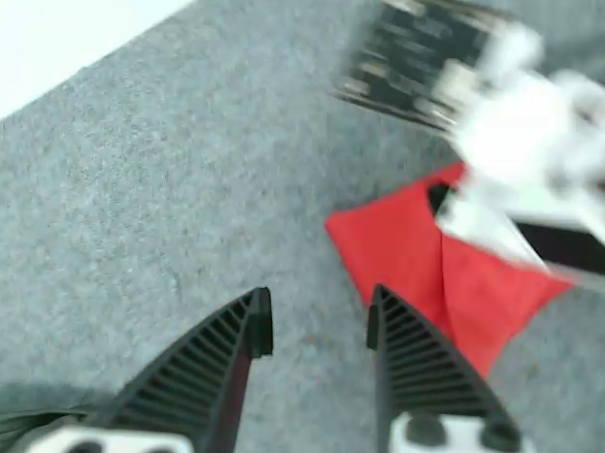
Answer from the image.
1. Depth of the spot at pixel [68, 438] from the viewer?
7.2 centimetres
2. What depth would a depth sensor at the camera report for the spot at pixel [331, 83]?
36.2 centimetres
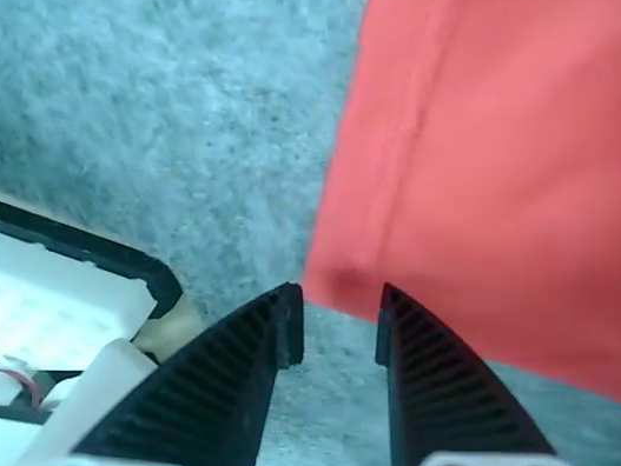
3. Depth of the spot at pixel [519, 380] from the viewer?
14.5 centimetres
4. What depth would a depth sensor at the camera report for the spot at pixel [338, 246]?
13.4 centimetres
